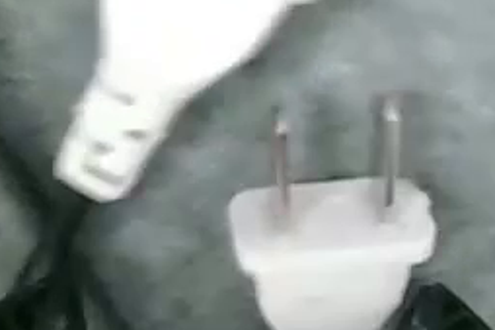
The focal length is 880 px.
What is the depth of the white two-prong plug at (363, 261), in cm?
12.9
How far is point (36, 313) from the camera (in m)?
0.122
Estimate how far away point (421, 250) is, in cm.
13.1
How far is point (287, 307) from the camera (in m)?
0.138
